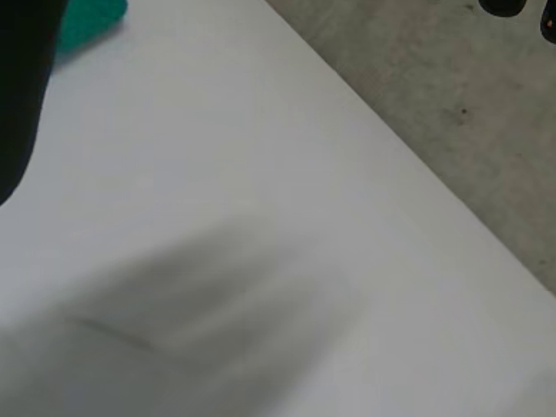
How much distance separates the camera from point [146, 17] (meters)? Roughly 0.454m from the viewpoint.
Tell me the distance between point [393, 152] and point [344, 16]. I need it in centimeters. It comes to 19.4cm.
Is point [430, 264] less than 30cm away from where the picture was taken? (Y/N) N.
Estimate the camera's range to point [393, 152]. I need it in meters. It's roughly 0.622m from the lens.
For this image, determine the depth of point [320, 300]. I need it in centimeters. 33.5cm.
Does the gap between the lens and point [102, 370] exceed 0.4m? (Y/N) N.
